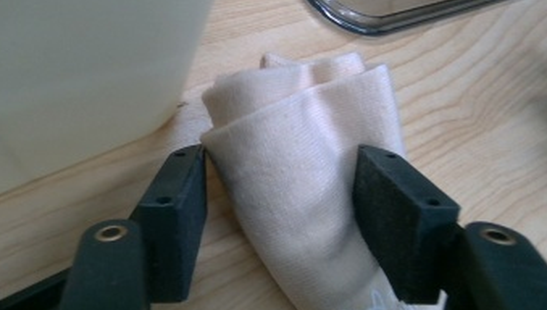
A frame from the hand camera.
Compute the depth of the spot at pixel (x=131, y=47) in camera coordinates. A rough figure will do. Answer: approximately 7 cm
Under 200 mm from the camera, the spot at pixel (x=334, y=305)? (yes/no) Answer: yes
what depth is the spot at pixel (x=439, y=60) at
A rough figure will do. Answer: approximately 19 cm
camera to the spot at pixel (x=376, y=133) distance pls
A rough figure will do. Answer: approximately 10 cm
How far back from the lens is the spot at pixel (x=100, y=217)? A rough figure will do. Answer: approximately 10 cm
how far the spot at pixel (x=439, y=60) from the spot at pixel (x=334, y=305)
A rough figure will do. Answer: approximately 15 cm
